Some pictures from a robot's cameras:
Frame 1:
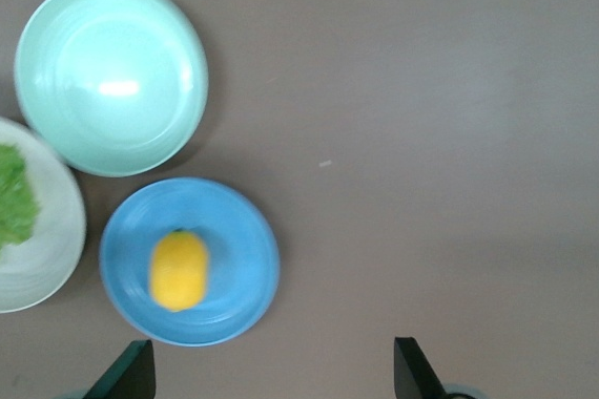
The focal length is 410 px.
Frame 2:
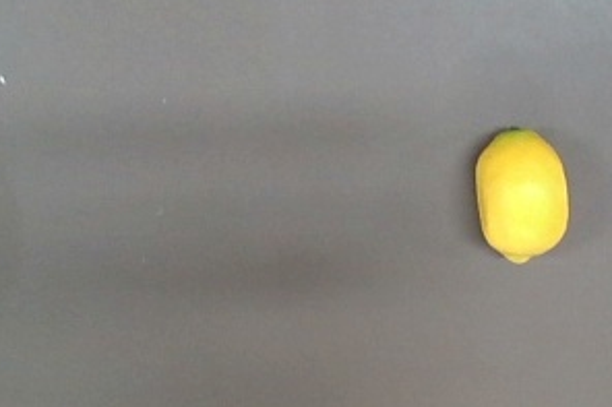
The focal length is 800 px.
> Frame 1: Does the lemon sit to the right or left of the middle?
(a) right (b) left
b
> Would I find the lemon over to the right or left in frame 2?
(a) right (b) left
a
